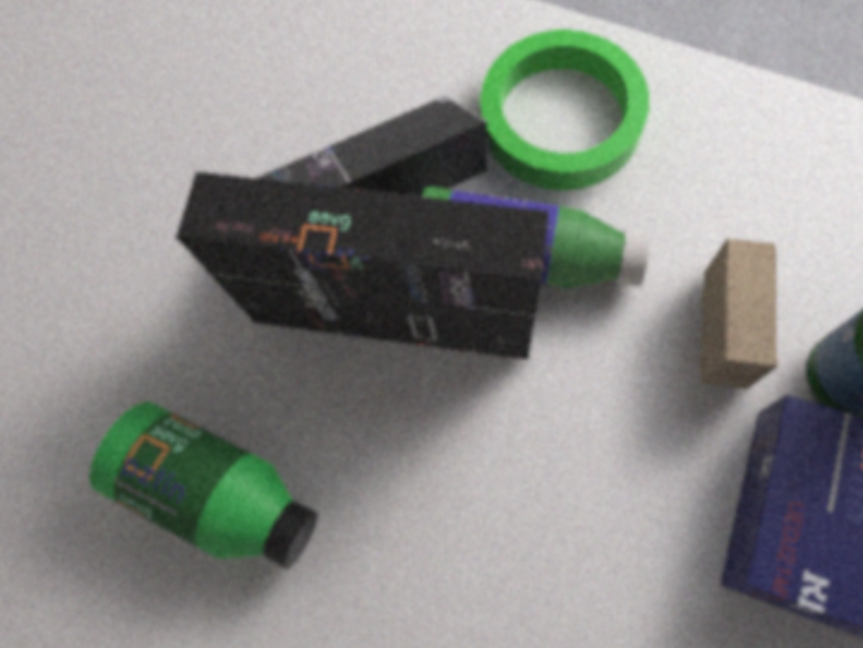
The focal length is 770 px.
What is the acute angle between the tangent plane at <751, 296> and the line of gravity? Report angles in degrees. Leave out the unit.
90
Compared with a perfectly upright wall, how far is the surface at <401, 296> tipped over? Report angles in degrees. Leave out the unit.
0
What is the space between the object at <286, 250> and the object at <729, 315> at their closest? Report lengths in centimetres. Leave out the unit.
9
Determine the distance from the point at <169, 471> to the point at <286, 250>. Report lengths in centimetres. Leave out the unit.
13
